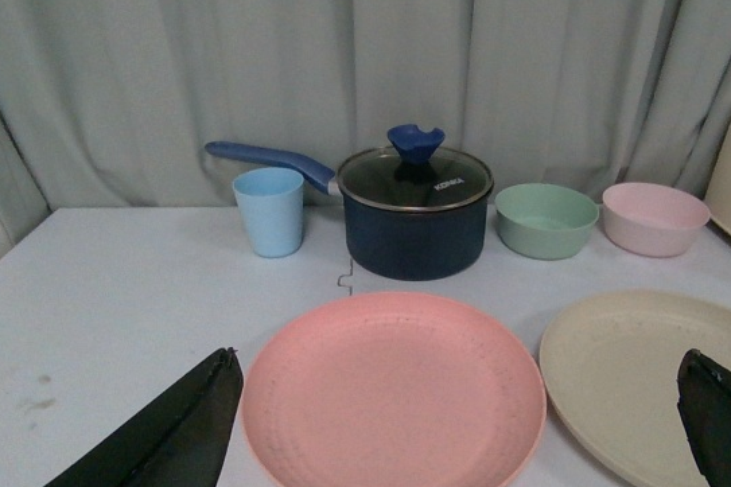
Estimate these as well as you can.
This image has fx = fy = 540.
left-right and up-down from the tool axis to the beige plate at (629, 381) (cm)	right: 18, down: 25
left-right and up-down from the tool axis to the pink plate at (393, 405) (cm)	left: 1, down: 25
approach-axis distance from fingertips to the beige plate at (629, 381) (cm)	24
